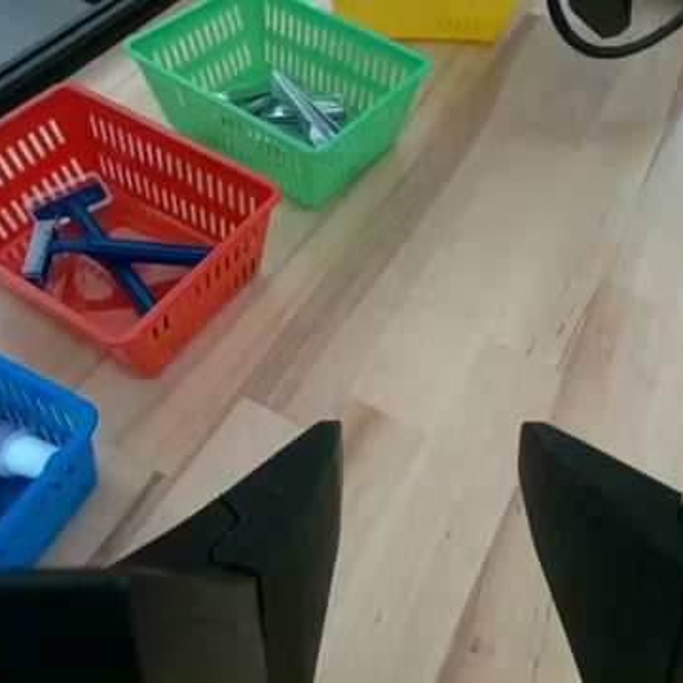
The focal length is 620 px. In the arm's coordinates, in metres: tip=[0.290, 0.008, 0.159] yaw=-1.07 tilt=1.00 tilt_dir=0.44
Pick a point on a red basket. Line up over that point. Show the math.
Red basket: pixel (190, 200)
Spot straight below the gripper: (366, 650)
Gap right in the picture ≈ -0.102 m
Gap up in the picture ≈ 0.215 m
Picture right, in the arm's axes = (cos(yaw), sin(yaw)) = (cos(-1.07), sin(-1.07)) = (0.480, -0.877)
Picture up, in the arm's axes = (-sin(yaw), cos(yaw)) = (0.877, 0.480)
Move = gap right × picture right + gap up × picture up = -0.102 × (0.480, -0.877) + 0.215 × (0.877, 0.480) = (0.140, 0.193) m
New position = tip + move = (0.290, 0.008) + (0.140, 0.193) = (0.430, 0.201) m
Length of the move = √(0.140² + 0.193²) = 0.238 m
Lined up to begin with (within 0.02 m)? 0.238 ≥ 0.02, so no
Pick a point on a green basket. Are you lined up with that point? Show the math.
Green basket: pixel (215, 48)
Spot straight below the gripper: (366, 650)
Gap right in the picture ≈ -0.110 m
Gap up in the picture ≈ 0.352 m
Picture right, in the arm's axes = (cos(yaw), sin(yaw)) = (cos(-1.07), sin(-1.07)) = (0.480, -0.877)
Picture up, in the arm's axes = (-sin(yaw), cos(yaw)) = (0.877, 0.480)
Move = gap right × picture right + gap up × picture up = -0.110 × (0.480, -0.877) + 0.352 × (0.877, 0.480) = (0.256, 0.265) m
New position = tip + move = (0.290, 0.008) + (0.256, 0.265) = (0.546, 0.273) m
Length of the move = √(0.256² + 0.265²) = 0.368 m
Lined up (within 0.02 m)? 0.368 ≥ 0.02, so no
